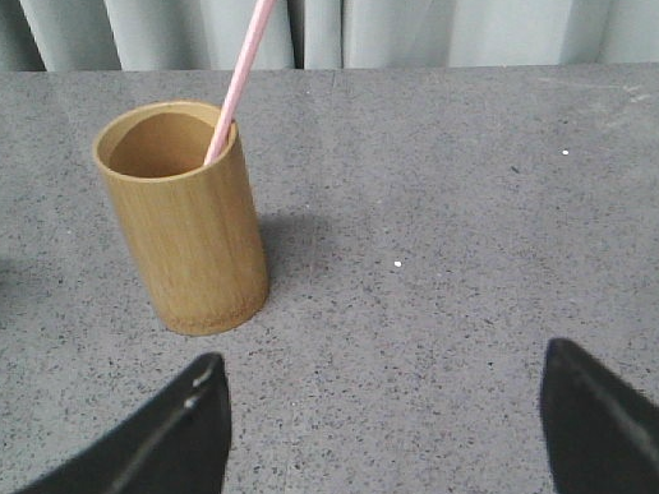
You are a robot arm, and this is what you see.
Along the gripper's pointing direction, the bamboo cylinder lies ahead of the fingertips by nine inches.
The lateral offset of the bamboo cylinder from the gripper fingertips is four inches left.
